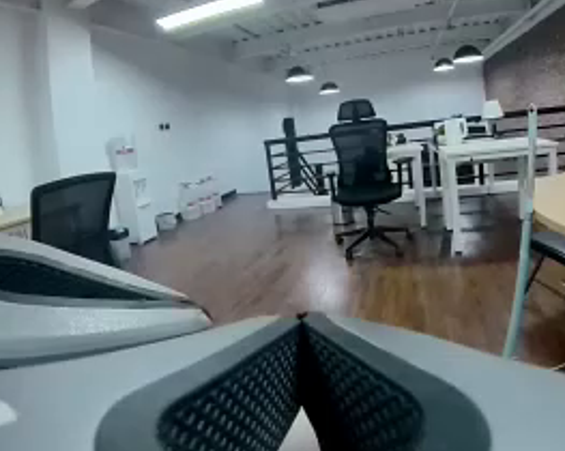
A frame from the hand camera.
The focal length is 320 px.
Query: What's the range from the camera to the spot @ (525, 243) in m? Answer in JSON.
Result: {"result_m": 0.81}
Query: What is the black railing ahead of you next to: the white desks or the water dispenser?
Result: The white desks
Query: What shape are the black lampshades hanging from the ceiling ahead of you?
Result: Dome
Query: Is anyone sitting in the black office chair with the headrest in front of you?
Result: No, the chair is empty.
